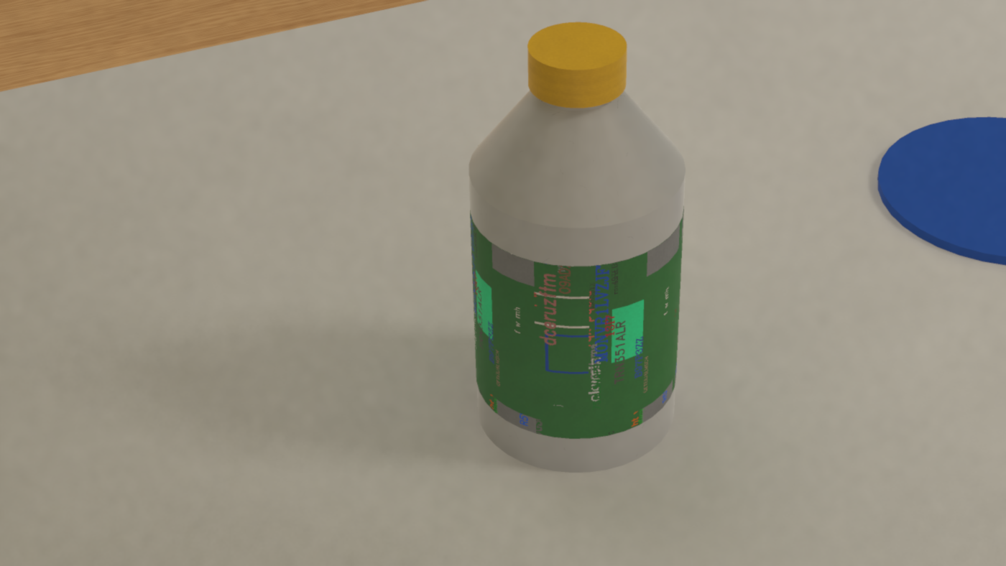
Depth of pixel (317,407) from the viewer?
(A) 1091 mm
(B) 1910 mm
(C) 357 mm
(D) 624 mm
(D)
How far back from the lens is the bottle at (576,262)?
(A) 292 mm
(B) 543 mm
(B)
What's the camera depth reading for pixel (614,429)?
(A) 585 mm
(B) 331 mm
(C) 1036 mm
(A)
